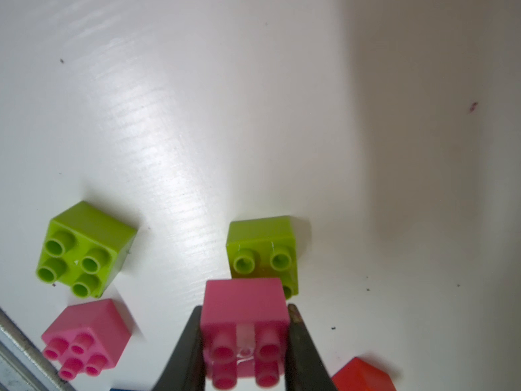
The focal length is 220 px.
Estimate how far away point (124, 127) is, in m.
0.10
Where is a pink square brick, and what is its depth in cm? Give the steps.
Position in the image: (88, 335)
Endpoints: (66, 307), (102, 370)
Apparent size = √((102 − 66)² + (370 − 307)²) = 73 px
True size ≈ 4.1 cm
Distance from the camera = focal length × true size / apparent size = 220 × 4.1 / 73 = 12.4 cm
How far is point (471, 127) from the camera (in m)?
0.10
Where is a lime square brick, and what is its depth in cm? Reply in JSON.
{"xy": [88, 240], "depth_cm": 10.6}
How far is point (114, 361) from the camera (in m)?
0.13
